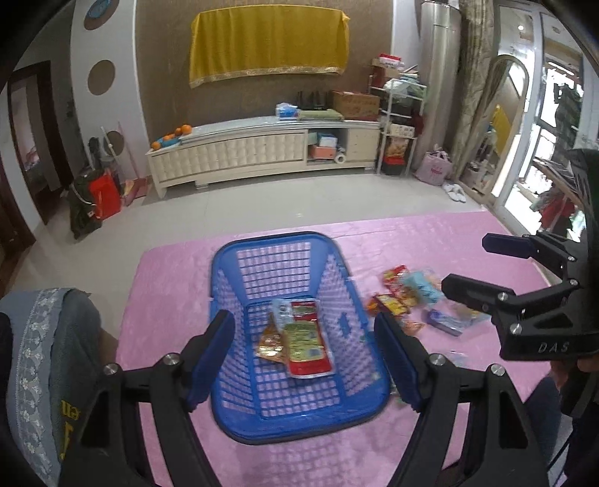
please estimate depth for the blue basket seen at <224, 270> approximately 11.1 inches
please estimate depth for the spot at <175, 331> approximately 12.2 inches
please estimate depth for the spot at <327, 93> approximately 52.8 inches
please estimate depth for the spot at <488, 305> approximately 3.7 inches
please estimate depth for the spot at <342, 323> approximately 10.5 inches
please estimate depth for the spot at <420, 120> approximately 49.2 inches
